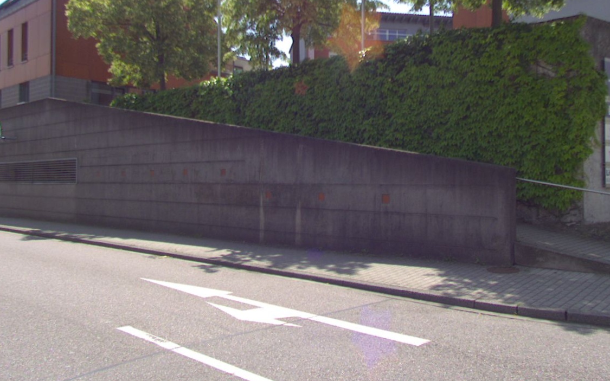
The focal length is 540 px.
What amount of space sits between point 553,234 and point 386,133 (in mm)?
4203

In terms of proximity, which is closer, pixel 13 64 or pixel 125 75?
pixel 125 75

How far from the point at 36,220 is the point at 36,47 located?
30.7 ft

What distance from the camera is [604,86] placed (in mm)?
9698

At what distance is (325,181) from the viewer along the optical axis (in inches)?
417

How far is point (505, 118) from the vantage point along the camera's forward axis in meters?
10.3

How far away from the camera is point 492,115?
1056 centimetres

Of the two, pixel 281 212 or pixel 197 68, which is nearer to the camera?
pixel 281 212

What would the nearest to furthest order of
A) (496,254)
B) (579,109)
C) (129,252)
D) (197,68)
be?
1. (496,254)
2. (579,109)
3. (129,252)
4. (197,68)

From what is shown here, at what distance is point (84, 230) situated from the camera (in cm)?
1657

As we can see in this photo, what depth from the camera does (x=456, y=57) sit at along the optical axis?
10959 mm

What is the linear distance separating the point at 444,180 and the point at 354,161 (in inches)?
73.3

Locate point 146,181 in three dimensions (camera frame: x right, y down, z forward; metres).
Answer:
(-4.35, -0.24, 14.79)

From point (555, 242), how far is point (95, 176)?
43.6 feet

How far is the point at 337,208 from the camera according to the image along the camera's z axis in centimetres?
1041

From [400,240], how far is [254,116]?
7194mm

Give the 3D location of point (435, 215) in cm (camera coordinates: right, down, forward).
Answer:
(218, 41, 906)

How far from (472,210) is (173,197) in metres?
8.08

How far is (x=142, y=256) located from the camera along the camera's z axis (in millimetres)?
11399

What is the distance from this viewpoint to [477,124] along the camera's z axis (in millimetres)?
10757

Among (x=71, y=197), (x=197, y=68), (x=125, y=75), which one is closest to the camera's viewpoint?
(x=71, y=197)

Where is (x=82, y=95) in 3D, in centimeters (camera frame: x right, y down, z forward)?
(-1024, -425, 2470)
